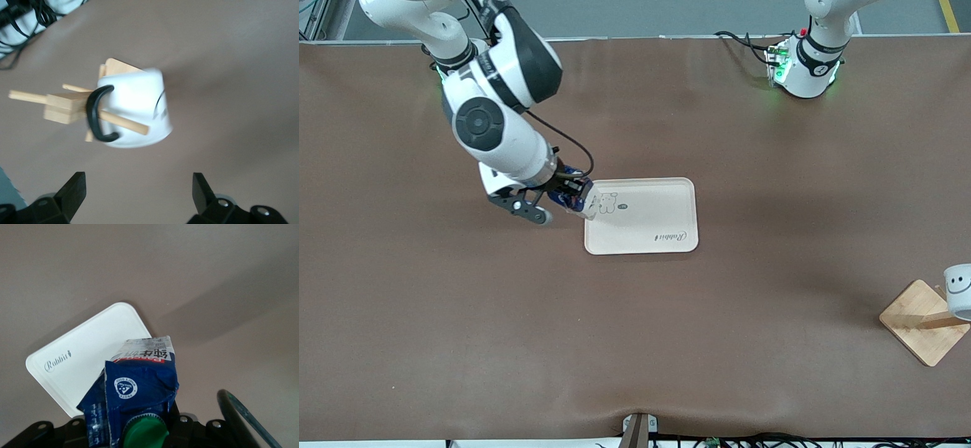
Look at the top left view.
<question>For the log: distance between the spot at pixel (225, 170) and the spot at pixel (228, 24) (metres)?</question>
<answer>about 0.399 metres</answer>
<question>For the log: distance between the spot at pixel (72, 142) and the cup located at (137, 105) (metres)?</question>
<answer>about 0.399 metres</answer>
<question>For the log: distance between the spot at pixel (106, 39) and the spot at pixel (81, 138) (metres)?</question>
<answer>about 0.293 metres</answer>
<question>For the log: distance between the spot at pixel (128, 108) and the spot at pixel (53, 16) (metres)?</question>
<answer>about 0.444 metres</answer>
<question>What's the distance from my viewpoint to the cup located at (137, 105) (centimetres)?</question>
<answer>about 22.0 centimetres</answer>
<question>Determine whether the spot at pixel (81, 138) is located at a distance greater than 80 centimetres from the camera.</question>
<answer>no</answer>
